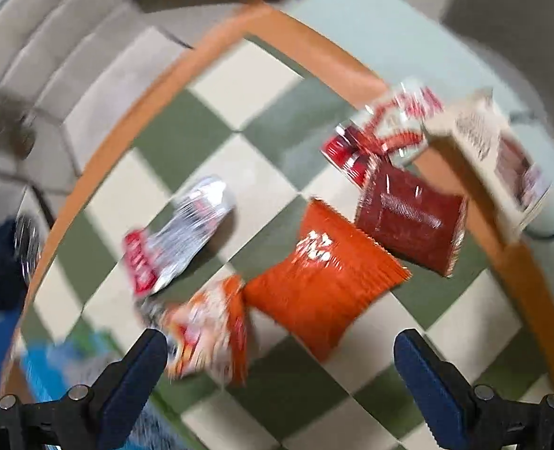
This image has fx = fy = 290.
Operator: What's the z-distance of the spot at pixel (514, 142) from the camera? Tell me briefly.
Robot: That's 16.7 centimetres.
Operator: Find a bright orange bag and give the pixel. Write absent for anything that's not in the picture.
Robot: (325, 280)
Operator: Tell me how far into the scene the orange-and-white packet near (205, 334) sits, measured from the camera. Tell me briefly. Write absent for anything that's not in the picture.
Robot: I'd say 18.8 centimetres.
Operator: How far apart are the spot at pixel (437, 74) and the dark red bag near (409, 220) in real space, point to point? Tell me briefly. Write absent for anything that's not in the picture.
Robot: I'd say 13.7 centimetres.
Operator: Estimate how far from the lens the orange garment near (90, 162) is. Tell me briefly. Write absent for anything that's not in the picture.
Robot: absent
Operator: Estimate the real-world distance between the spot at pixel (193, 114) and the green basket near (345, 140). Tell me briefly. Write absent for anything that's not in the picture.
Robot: absent
Operator: From the spot at pixel (308, 316), how far is the silver-and-red pouch near (177, 234)? Tell me briefly. Write absent for anything that's not in the picture.
Robot: Straight line: 11.5 centimetres.
Operator: Give me the range from the camera to the spot at pixel (521, 252). Tell me briefly.
Robot: I'd say 17.4 centimetres.
